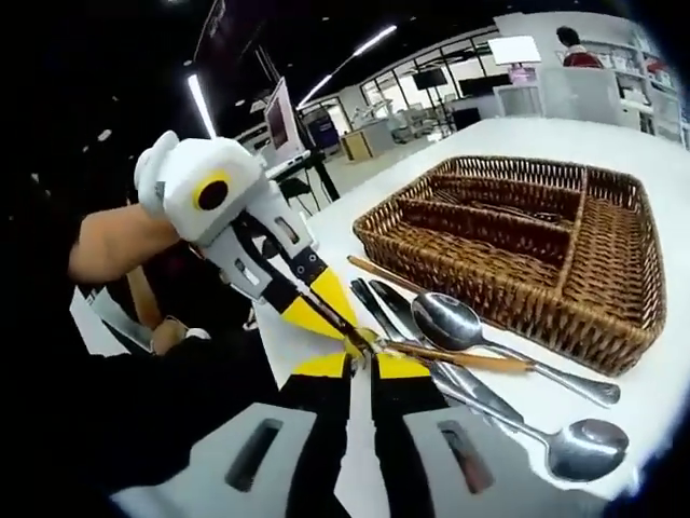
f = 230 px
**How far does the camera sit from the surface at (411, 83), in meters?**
about 4.302 meters

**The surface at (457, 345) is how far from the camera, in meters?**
about 0.152 meters

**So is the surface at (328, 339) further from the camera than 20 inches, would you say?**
no

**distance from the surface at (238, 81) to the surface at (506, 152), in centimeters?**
about 490.6 centimeters

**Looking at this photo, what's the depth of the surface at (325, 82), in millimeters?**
about 4621 millimeters

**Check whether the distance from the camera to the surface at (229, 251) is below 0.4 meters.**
yes

